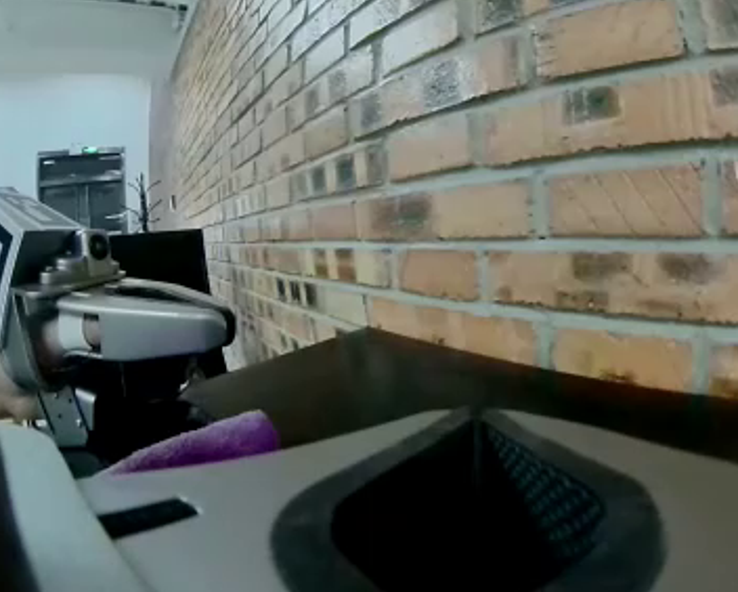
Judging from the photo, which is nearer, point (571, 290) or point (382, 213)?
point (571, 290)

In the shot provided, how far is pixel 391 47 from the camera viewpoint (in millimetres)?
295

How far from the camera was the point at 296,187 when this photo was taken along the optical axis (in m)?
0.524

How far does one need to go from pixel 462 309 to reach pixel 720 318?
219mm

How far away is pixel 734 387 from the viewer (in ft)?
0.388

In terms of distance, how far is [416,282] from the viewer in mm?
342

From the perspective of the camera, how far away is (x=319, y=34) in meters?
0.403

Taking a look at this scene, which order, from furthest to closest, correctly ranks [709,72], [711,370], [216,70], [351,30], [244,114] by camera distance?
[216,70], [244,114], [351,30], [711,370], [709,72]

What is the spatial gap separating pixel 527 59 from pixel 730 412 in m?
0.298

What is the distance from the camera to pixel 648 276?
15.5 cm

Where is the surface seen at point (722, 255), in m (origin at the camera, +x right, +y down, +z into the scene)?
(0.210, -0.018, 0.112)

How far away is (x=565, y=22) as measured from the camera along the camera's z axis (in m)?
0.149

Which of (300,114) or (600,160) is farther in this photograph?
(300,114)

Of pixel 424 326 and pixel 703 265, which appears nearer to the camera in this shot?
pixel 703 265

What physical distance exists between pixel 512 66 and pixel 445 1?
0.117m

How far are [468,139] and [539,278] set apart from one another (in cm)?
13.8

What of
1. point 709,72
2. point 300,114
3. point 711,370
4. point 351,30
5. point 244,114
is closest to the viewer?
point 709,72

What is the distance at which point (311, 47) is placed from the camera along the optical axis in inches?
16.83

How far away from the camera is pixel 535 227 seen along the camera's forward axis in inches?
8.52

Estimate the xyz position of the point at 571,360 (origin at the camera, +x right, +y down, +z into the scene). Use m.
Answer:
(0.158, 0.057, 0.218)

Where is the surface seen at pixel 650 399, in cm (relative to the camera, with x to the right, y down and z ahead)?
(17.7, 7.8, 15.1)

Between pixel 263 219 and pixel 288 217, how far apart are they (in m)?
0.139

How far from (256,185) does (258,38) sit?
0.335 metres
